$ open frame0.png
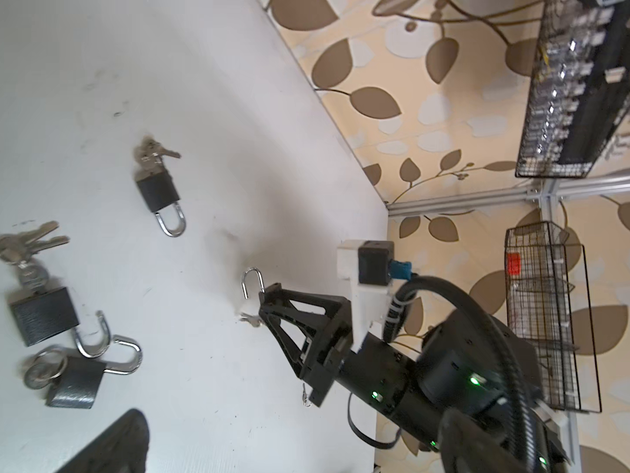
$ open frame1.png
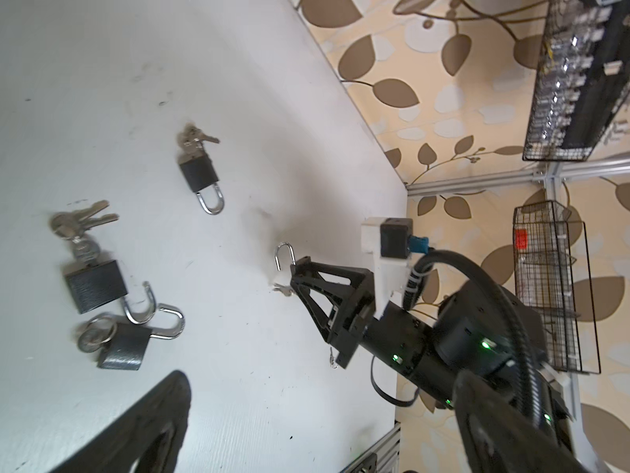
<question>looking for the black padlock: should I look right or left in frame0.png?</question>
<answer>Left.</answer>
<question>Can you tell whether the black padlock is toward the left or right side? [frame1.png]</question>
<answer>Left.</answer>
